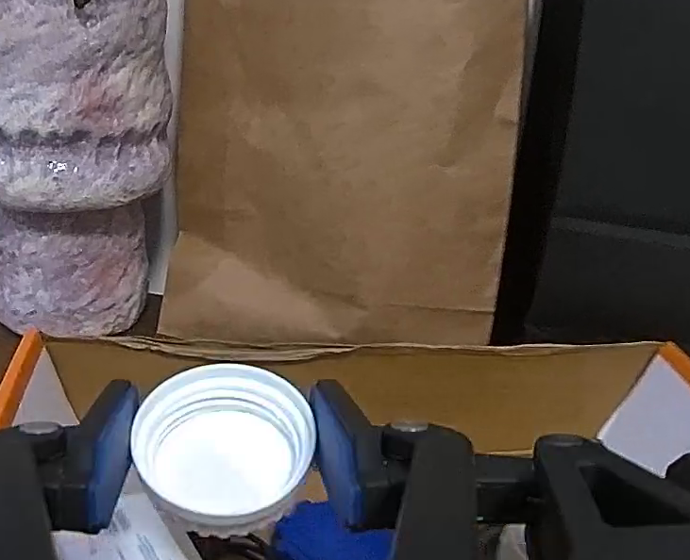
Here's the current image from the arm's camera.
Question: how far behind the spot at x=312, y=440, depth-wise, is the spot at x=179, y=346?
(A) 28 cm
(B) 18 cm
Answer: (B)

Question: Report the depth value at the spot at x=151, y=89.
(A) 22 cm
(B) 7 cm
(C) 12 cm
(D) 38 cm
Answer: (D)

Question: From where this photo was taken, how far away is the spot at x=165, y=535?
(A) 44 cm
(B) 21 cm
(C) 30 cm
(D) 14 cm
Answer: (B)

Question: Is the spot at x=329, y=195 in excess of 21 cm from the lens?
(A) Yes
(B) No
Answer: (A)

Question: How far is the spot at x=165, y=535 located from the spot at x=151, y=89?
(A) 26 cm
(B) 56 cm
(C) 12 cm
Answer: (A)

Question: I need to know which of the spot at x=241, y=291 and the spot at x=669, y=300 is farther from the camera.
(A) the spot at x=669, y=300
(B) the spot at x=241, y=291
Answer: (B)

